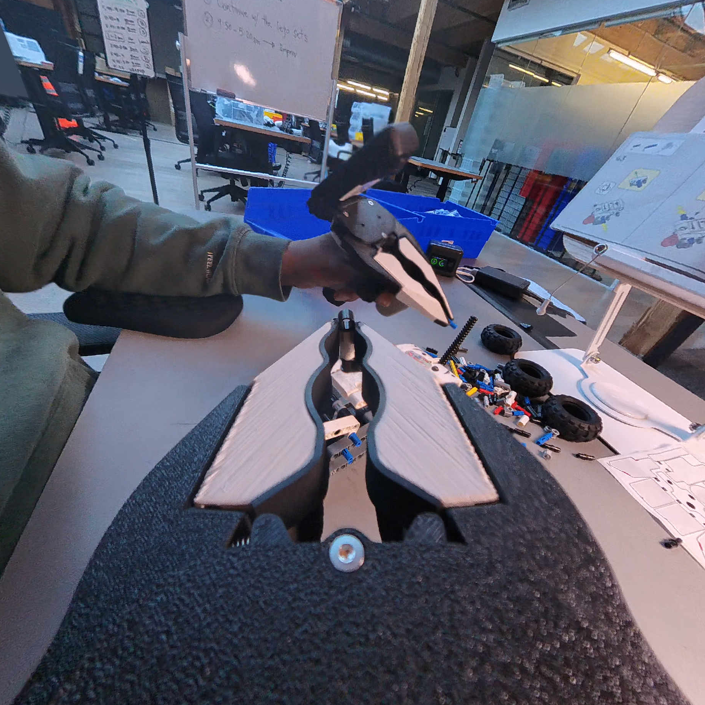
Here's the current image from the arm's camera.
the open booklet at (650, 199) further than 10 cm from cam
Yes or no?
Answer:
yes
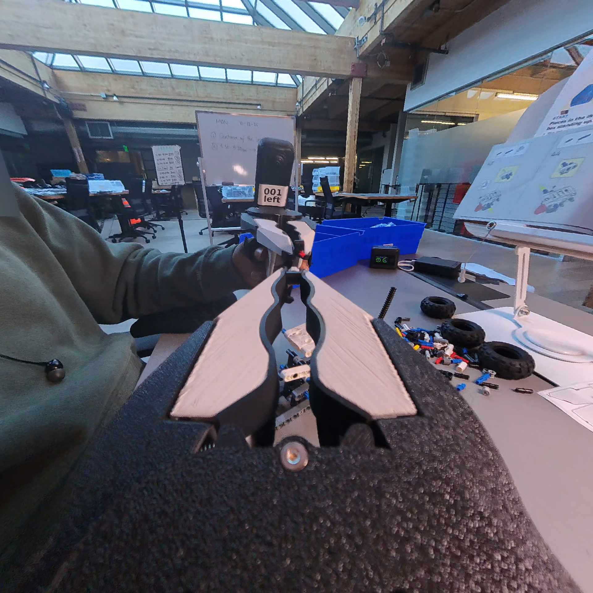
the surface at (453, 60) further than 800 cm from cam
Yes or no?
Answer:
no
